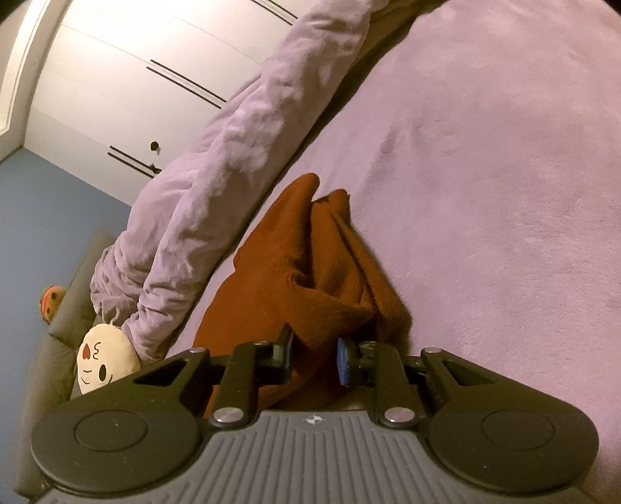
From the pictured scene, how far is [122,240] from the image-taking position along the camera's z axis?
2.619 ft

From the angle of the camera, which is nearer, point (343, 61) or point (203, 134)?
point (343, 61)

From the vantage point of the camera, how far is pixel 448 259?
0.15 m

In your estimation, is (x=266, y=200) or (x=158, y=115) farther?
(x=158, y=115)

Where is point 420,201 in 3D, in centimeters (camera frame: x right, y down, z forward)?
(7.3, -4.2, 18.6)

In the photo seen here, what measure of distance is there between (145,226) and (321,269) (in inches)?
30.21

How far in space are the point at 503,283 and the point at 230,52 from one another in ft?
7.04

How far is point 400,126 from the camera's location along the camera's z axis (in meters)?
0.24

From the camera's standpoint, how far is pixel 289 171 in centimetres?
45.2

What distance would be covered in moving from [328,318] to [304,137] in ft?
1.29

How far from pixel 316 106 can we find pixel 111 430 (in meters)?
0.47

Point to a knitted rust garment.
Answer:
(295,264)

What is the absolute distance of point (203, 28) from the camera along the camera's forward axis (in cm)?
137.9

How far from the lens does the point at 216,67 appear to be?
1.60 metres

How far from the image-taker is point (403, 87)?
0.886 feet

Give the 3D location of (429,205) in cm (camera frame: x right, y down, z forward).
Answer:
(7.5, -3.7, 17.8)

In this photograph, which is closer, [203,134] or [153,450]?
[153,450]

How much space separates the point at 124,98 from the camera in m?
1.58
